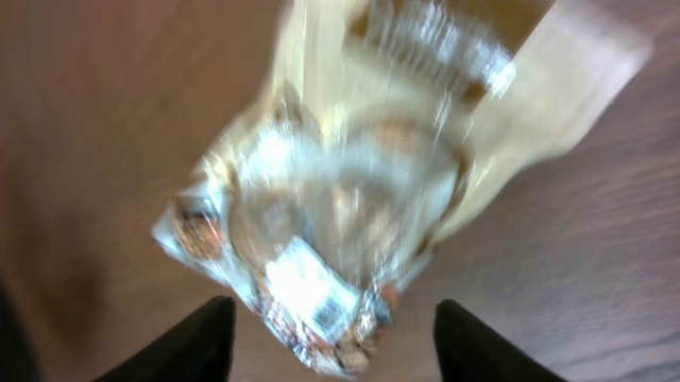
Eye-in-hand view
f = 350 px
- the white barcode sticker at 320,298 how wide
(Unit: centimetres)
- Around 5.4 centimetres
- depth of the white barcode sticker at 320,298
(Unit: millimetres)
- Around 190 millimetres
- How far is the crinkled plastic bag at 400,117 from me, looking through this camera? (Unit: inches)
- Around 6.6 inches
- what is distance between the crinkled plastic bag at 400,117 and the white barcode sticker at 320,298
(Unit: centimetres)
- Around 10.6 centimetres
